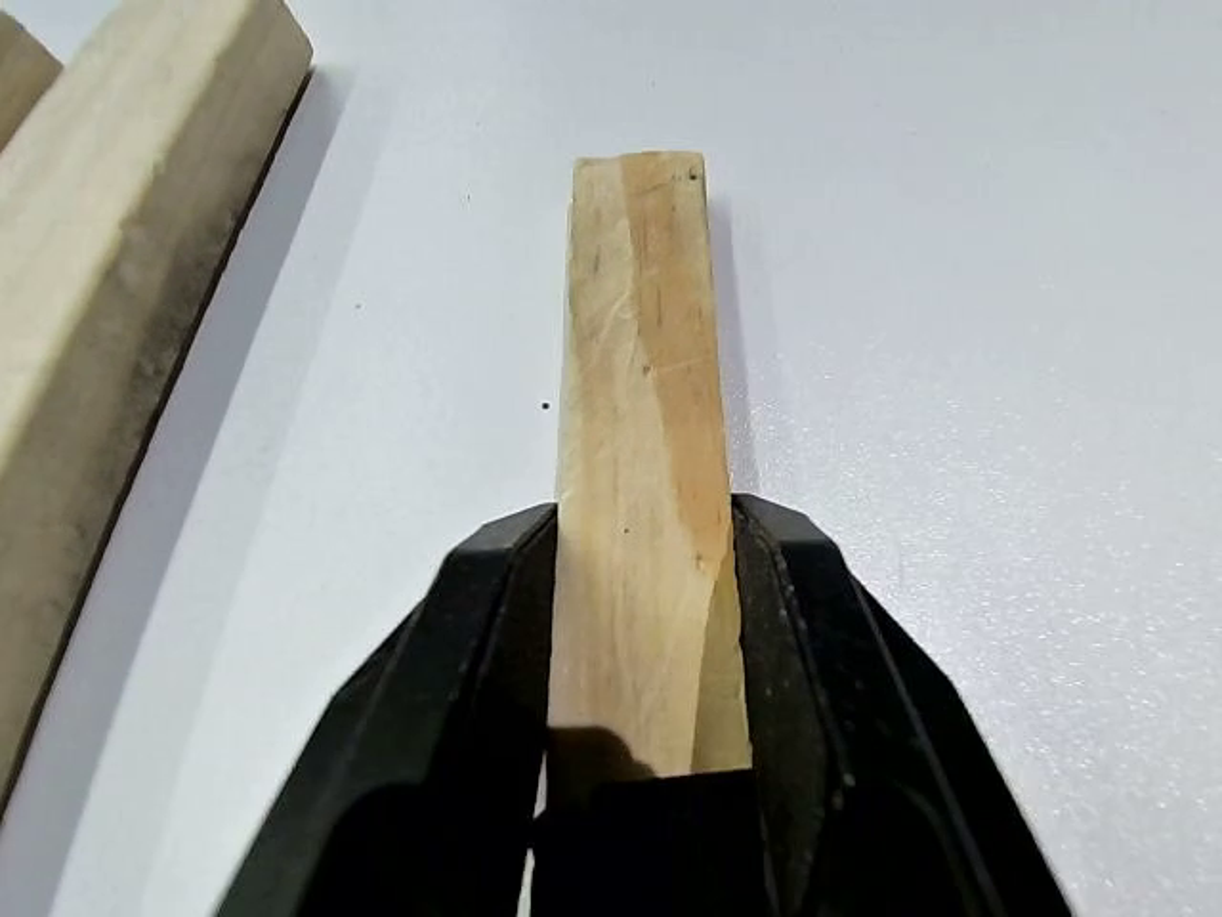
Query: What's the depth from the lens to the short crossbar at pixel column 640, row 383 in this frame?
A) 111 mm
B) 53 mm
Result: A) 111 mm
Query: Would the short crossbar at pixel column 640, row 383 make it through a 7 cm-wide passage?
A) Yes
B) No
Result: A) Yes
